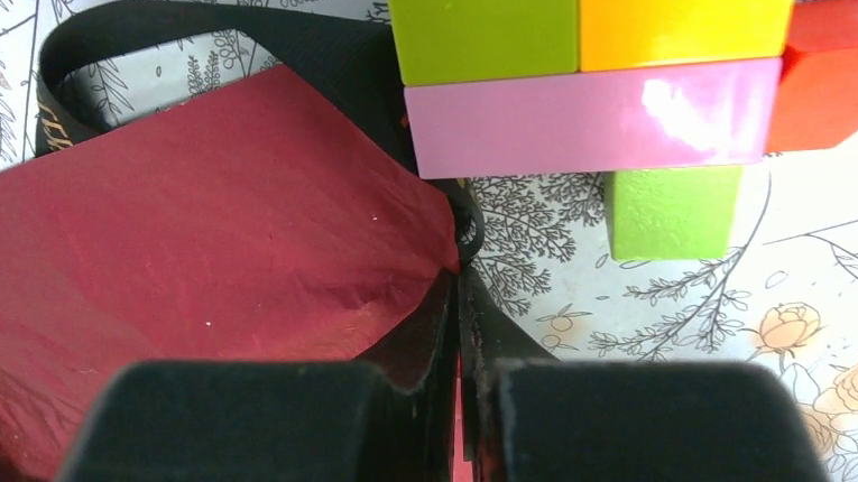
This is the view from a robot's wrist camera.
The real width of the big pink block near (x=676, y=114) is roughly 1.8 cm.
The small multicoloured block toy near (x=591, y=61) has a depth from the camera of 8.2 cm.
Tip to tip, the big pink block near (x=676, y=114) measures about 6.3 cm.
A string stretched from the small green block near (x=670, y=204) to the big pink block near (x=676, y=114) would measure 2.3 cm.
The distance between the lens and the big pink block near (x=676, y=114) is 8.5 cm.
